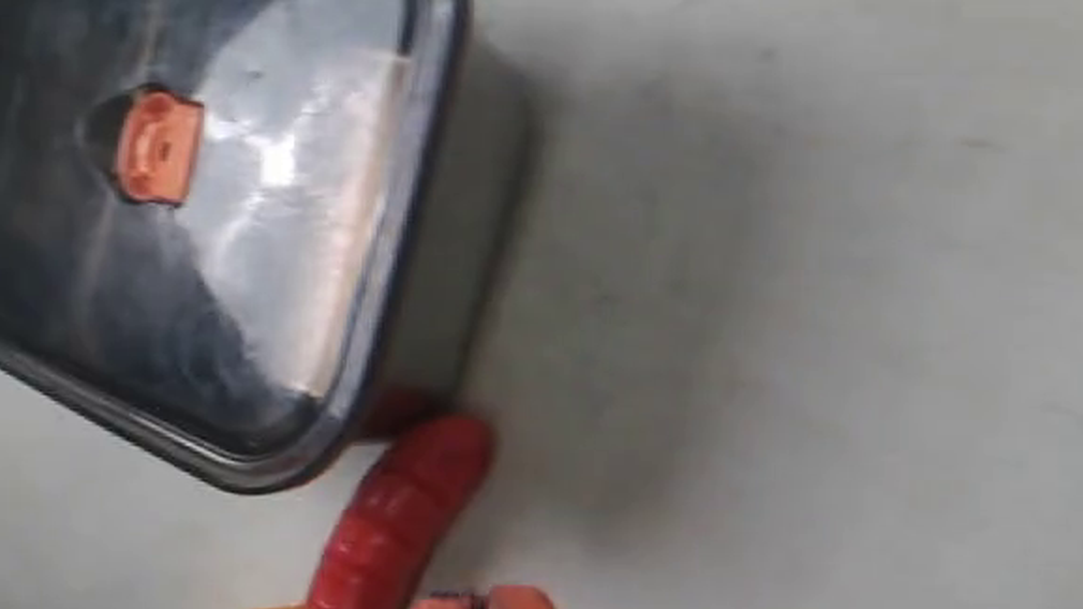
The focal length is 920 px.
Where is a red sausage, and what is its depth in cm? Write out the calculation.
Pixel: (416, 491)
Endpoints: (340, 519), (425, 567)
Size in pixels = √((425 - 340)² + (567 - 519)²) = 98 px
Real size ≈ 2.9 cm
Distance from the camera = focal length · real size / size in pixels = 920 · 2.9 / 98 = 27.2 cm
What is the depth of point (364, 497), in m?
0.27
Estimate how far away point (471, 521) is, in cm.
28.4
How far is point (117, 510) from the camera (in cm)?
37.0
